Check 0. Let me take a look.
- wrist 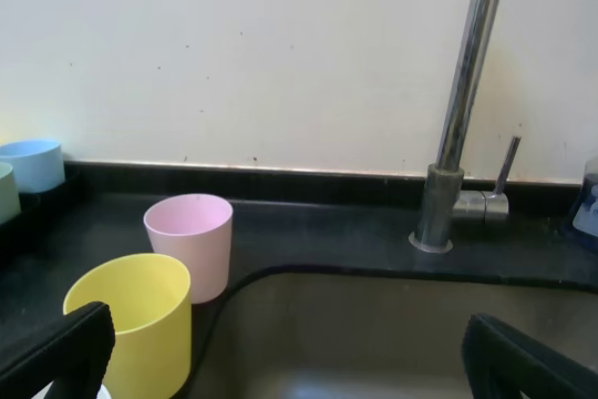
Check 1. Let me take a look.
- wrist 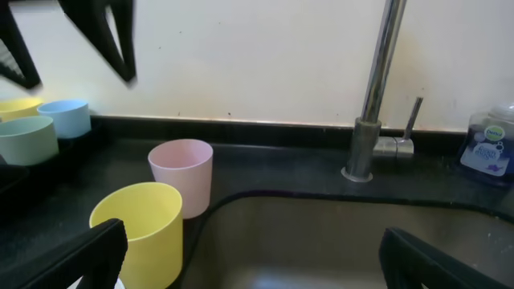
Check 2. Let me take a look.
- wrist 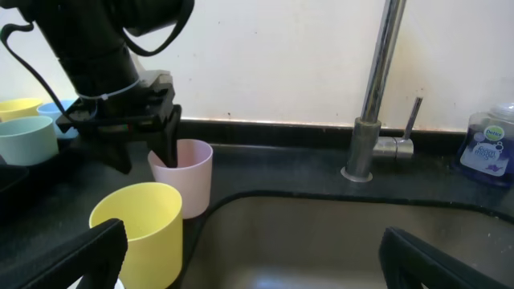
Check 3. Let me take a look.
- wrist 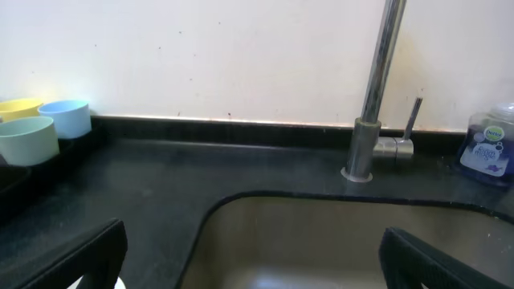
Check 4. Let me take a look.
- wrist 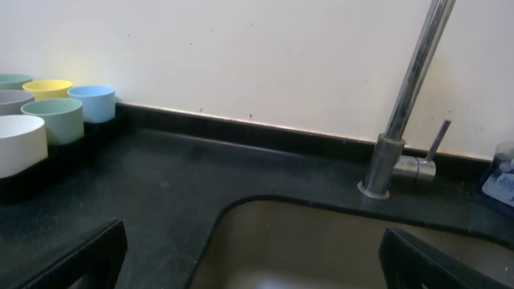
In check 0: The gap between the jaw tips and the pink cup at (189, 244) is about 8.3 inches.
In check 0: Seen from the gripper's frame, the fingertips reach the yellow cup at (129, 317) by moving 4.6 inches left, 4.8 inches down and 4.5 inches forward.
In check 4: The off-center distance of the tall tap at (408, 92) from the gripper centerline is 7.6 inches right.
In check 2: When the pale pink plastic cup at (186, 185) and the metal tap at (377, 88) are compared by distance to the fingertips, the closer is the pale pink plastic cup.
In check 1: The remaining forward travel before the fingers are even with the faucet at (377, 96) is 10.9 inches.
